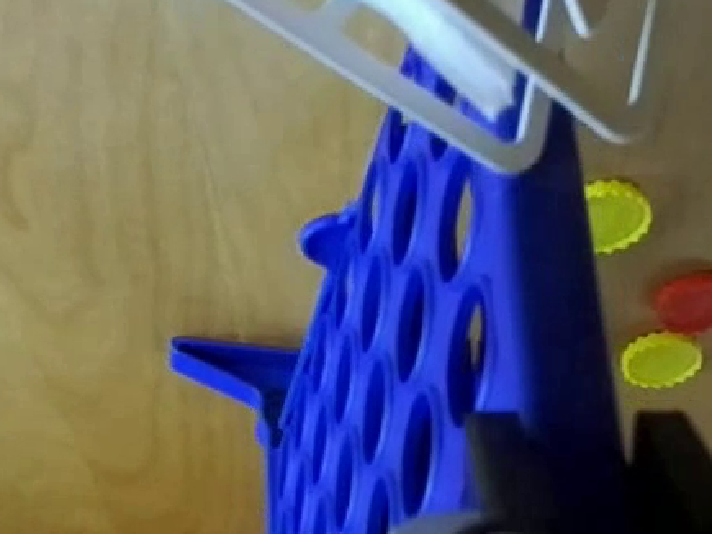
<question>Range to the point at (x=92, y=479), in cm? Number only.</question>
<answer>57.2</answer>
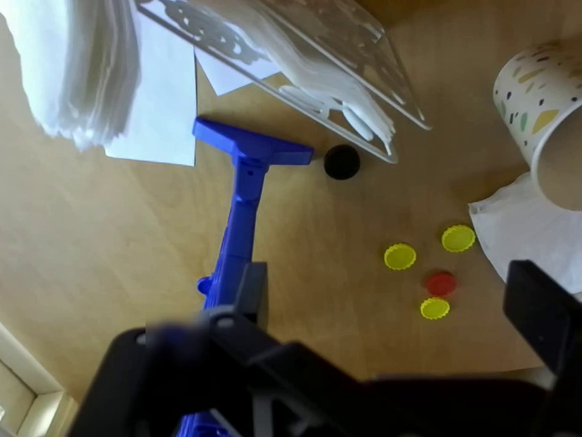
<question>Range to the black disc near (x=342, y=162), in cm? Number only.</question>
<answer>38.4</answer>
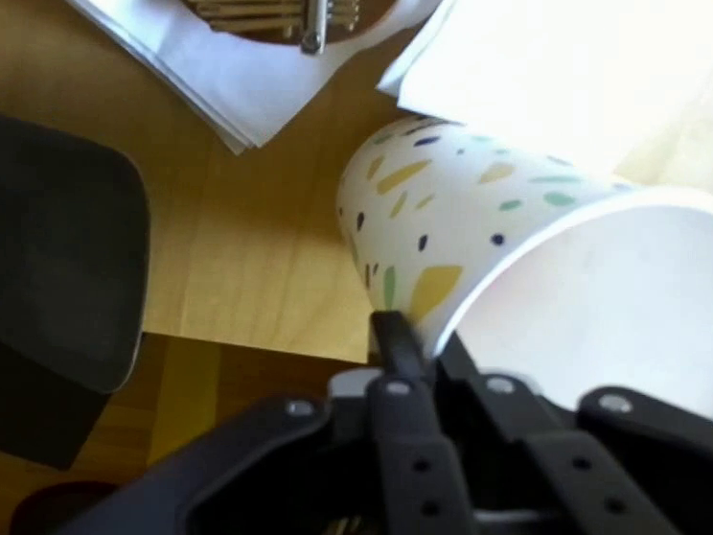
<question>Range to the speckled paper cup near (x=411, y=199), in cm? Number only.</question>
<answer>19.2</answer>
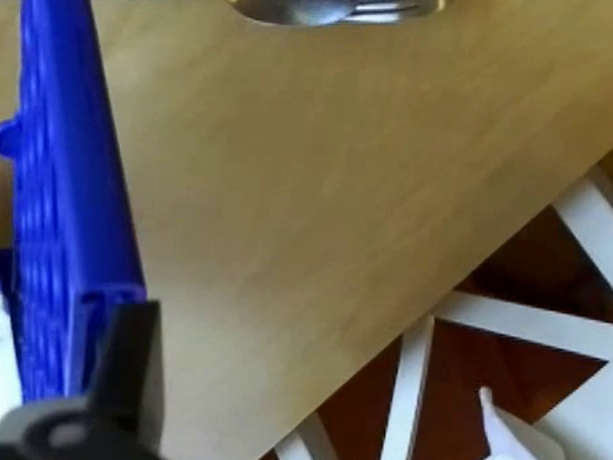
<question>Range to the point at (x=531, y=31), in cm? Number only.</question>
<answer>52.1</answer>
